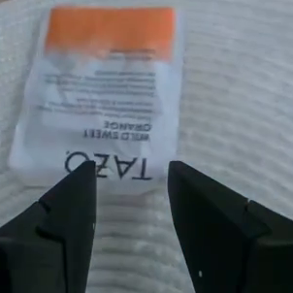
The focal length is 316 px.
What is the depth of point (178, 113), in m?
0.129
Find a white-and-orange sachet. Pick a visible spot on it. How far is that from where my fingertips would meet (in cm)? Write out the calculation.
Where the fingertips would meet: at (138, 173), depth ≈ 10.9 cm
White-and-orange sachet: at (102, 89), depth ≈ 13.7 cm
Ahead = object depth - fingertip depth = 13.7 - 10.9 = 2.8 cm
Right of the fingertips ≈ -1.3 cm
Down from the fingertips ≈ -3.2 cm
Total distance = sqrt(ahead^2 + right^2 + down^2) = sqrt(2.8^2 + (-1.3)^2 + (-3.2)^2) = 4.4 cm
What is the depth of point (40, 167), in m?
0.132
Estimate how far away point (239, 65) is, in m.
0.130
